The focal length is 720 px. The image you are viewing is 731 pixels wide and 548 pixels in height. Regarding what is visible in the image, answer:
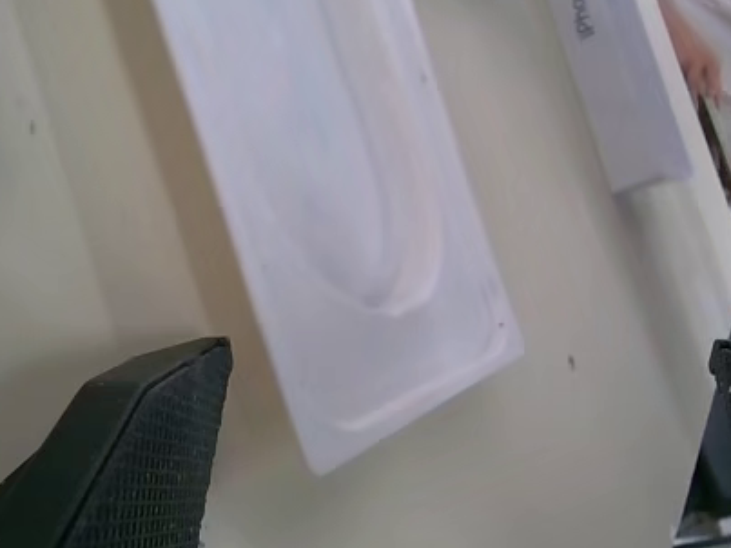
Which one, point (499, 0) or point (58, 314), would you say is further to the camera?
point (499, 0)

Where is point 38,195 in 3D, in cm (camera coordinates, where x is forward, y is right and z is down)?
(9.5, -4.2, -1.0)

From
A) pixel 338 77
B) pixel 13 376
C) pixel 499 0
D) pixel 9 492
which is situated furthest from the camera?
pixel 499 0

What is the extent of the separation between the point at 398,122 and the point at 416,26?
0.098ft

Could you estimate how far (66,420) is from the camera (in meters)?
0.071

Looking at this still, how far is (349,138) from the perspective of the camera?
155 mm

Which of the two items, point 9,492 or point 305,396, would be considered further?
point 305,396

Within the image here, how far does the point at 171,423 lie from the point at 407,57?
4.77 inches

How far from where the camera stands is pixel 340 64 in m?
0.161

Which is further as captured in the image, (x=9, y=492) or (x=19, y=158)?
(x=19, y=158)

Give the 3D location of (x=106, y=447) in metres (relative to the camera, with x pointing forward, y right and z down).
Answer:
(0.067, -0.024, 0.016)

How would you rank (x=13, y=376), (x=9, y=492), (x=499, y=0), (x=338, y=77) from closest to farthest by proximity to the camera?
(x=9, y=492)
(x=13, y=376)
(x=338, y=77)
(x=499, y=0)

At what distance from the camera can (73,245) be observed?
3.81 inches

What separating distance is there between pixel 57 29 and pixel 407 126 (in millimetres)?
85

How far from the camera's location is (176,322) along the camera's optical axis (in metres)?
0.105

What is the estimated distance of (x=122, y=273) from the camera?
0.101 m

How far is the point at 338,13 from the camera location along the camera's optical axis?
164 millimetres

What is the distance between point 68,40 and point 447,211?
0.092 metres

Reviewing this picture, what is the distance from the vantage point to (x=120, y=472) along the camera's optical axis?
0.067 meters

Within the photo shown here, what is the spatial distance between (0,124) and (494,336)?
0.116 meters

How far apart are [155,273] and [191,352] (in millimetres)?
21

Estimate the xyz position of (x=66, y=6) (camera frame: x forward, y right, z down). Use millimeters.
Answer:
(105, -43, -38)

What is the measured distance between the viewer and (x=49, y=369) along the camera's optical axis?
9.1cm
